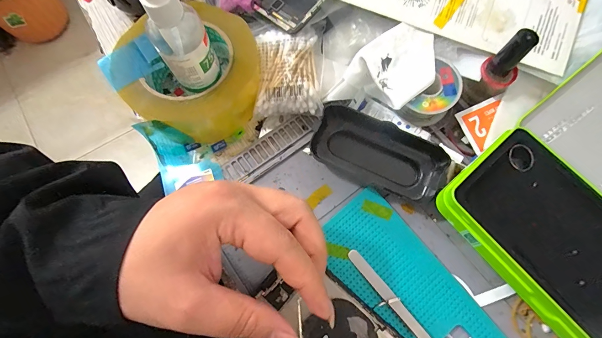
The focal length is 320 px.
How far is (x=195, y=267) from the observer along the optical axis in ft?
0.521

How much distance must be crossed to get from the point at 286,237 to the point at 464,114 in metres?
0.204

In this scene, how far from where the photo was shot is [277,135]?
0.293m

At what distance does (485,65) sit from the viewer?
264 mm

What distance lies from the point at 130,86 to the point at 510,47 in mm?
304

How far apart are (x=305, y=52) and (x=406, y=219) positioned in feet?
0.570

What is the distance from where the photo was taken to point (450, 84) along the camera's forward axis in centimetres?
26.1

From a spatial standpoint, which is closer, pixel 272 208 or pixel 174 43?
pixel 272 208

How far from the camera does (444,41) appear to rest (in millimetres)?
271

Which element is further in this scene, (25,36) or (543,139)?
(25,36)

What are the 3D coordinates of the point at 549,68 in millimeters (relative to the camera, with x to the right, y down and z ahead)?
(211, -86, 262)

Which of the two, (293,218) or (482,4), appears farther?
(482,4)

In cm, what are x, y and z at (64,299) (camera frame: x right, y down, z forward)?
(-11.4, 6.3, 15.5)

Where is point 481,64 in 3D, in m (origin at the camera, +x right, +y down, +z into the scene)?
(0.154, -0.089, 0.265)

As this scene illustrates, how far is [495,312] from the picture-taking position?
9.58 inches

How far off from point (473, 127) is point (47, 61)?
59.48 inches

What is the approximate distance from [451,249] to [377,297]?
7.5 cm

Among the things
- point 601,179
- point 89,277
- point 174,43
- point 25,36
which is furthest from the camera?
point 25,36

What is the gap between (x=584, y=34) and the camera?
0.262m

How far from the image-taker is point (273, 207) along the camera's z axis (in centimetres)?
18.8

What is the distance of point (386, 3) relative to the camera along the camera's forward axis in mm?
271

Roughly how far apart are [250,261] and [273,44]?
0.630 feet

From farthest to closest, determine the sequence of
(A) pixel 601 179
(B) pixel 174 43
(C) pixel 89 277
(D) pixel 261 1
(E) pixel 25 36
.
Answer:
(E) pixel 25 36 → (D) pixel 261 1 → (A) pixel 601 179 → (B) pixel 174 43 → (C) pixel 89 277
